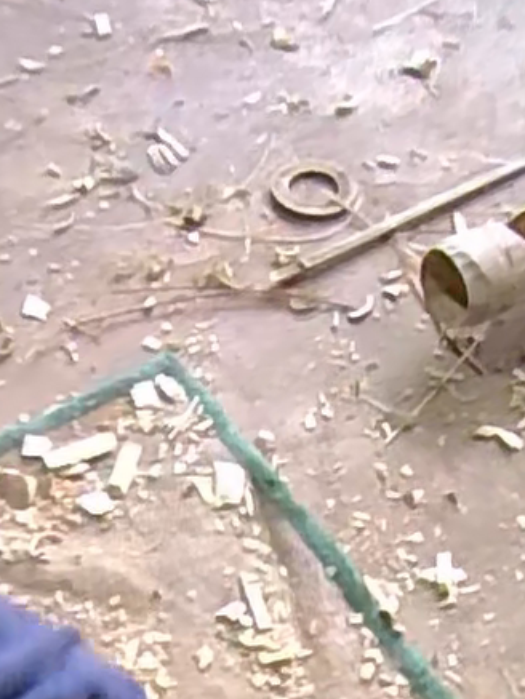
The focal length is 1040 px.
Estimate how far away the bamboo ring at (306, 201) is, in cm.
87.1
